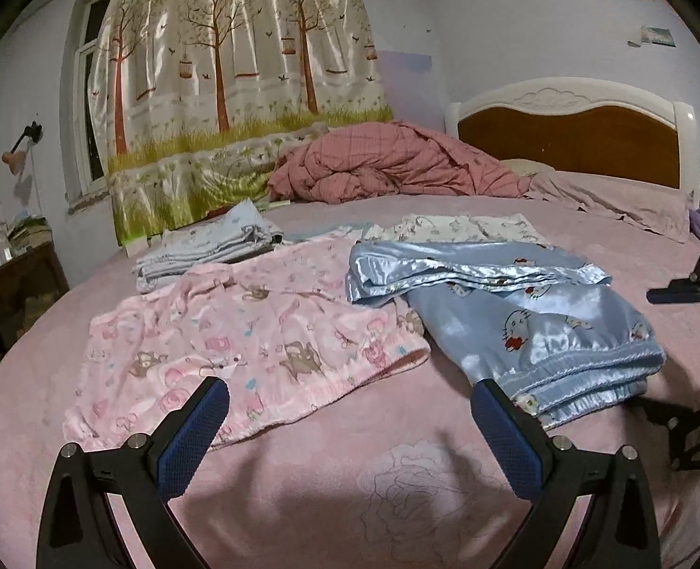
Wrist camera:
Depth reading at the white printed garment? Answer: 542 mm
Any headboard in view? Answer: yes
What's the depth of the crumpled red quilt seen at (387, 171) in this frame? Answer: 1039 mm
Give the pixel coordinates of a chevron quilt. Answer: not visible
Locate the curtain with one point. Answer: (237, 101)
